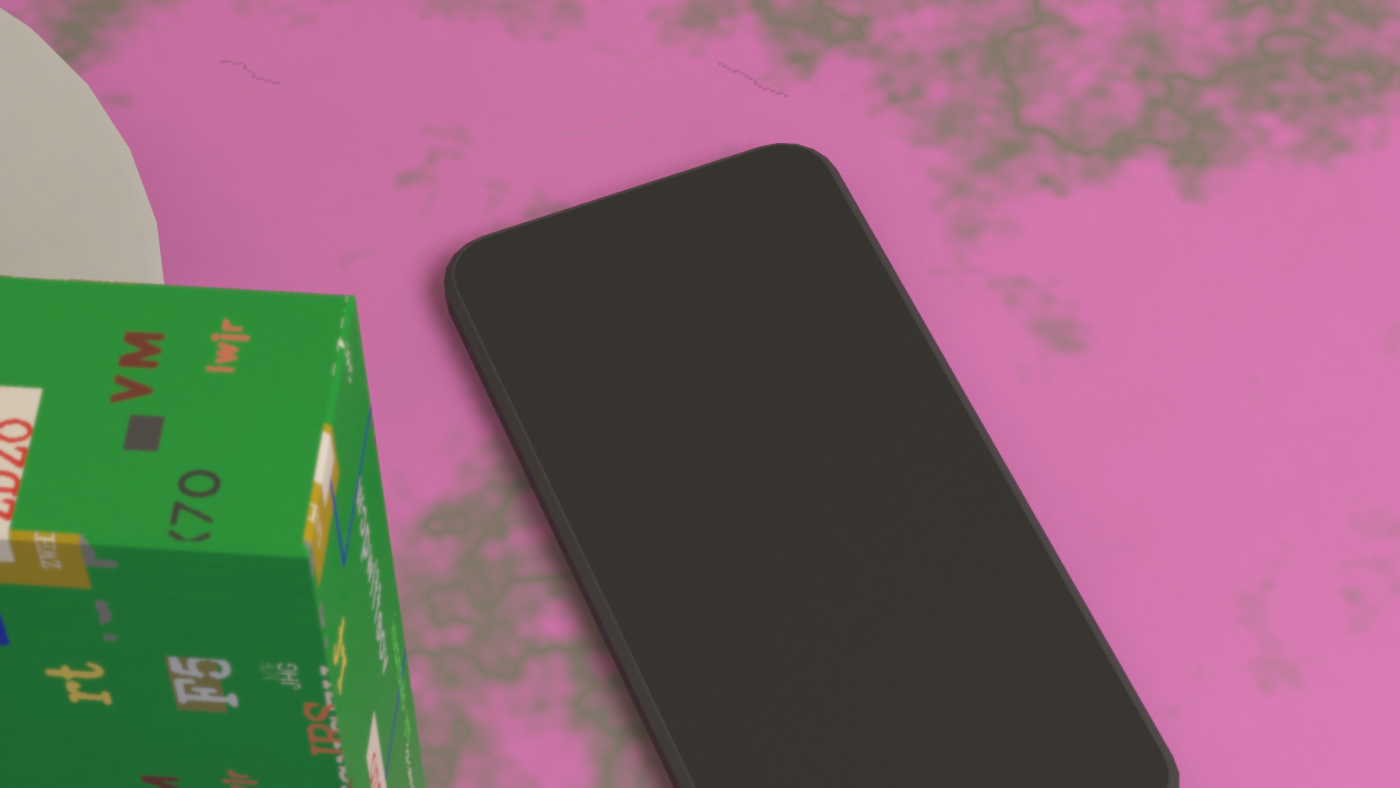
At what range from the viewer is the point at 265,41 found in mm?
702

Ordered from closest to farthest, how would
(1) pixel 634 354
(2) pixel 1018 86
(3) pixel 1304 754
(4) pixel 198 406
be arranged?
(4) pixel 198 406 → (3) pixel 1304 754 → (1) pixel 634 354 → (2) pixel 1018 86

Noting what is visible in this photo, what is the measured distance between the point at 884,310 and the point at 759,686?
8.2 centimetres

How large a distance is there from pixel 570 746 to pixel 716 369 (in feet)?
0.251

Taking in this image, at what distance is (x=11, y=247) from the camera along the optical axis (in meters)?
0.657

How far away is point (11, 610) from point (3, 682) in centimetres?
1.7

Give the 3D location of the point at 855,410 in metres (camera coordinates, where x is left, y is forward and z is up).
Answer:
(-0.027, 0.637, -0.003)

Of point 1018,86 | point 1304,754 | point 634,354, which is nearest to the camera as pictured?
point 1304,754

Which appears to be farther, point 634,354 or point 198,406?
point 634,354

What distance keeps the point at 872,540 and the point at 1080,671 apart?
0.140 feet

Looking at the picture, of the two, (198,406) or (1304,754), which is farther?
(1304,754)

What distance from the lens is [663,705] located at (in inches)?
23.67

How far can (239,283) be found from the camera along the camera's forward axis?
2.186 feet

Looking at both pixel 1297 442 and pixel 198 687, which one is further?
pixel 1297 442

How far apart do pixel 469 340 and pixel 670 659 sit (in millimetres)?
77

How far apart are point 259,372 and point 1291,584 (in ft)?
0.788

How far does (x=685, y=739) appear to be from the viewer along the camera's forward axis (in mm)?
597

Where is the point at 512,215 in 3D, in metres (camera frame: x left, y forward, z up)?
(0.035, 0.675, 0.033)

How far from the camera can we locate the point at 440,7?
2.319 feet

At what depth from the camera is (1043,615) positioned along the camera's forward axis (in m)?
0.611

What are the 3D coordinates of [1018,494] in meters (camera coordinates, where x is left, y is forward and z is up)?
(-0.054, 0.626, -0.017)

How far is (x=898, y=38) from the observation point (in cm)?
70.0

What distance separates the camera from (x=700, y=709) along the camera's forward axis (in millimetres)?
601
